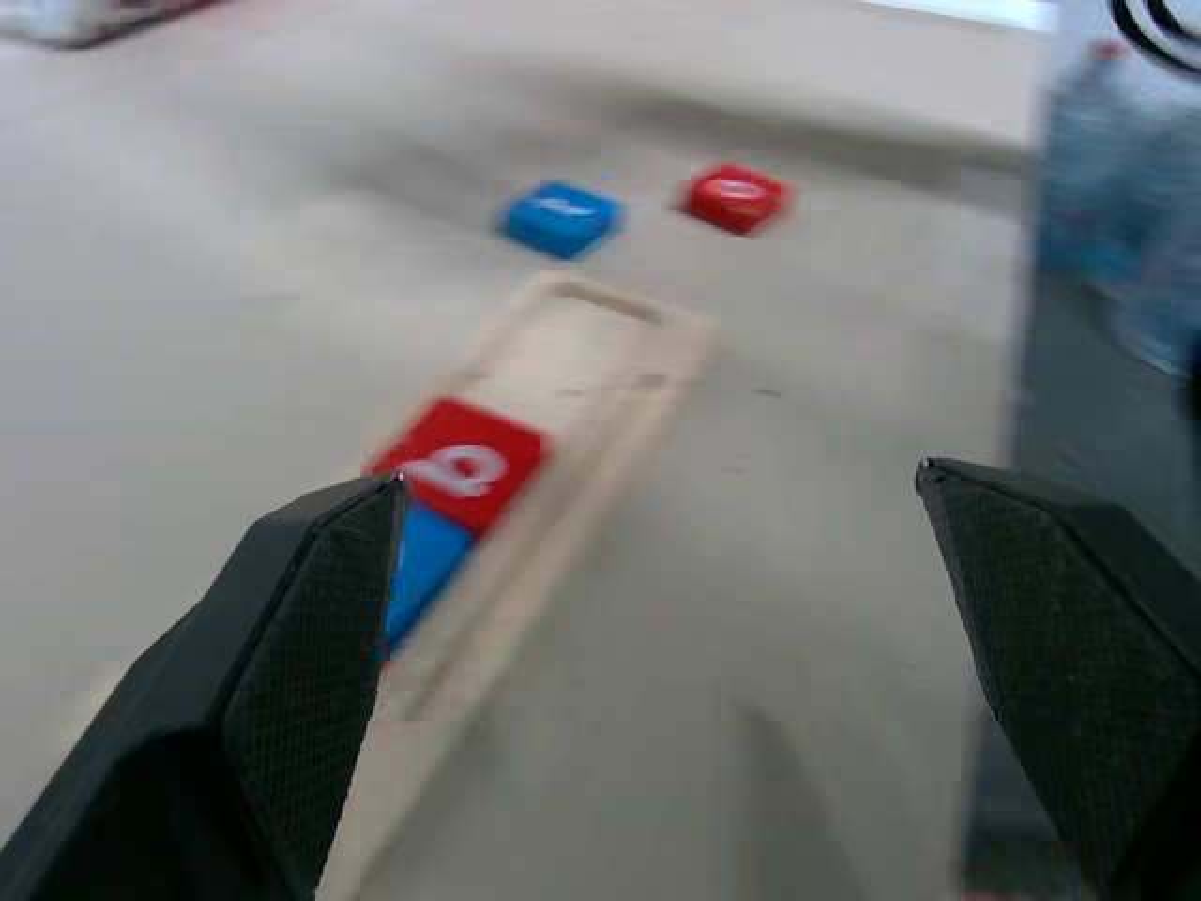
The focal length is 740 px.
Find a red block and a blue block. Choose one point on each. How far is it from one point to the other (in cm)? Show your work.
Red block: pixel (464, 458), depth ≈ 16.6 cm
Blue block: pixel (560, 220), depth ≈ 24.2 cm
Offset across the image ≈ 7.9 cm
Depth offset = 24.2 - 16.6 = 7.6 cm
Distance = √(offset across the image² + depth offset²) = √(7.9² + 7.6²) = 11.0 cm
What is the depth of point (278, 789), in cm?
6.4
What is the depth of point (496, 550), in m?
0.155
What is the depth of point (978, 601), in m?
0.088
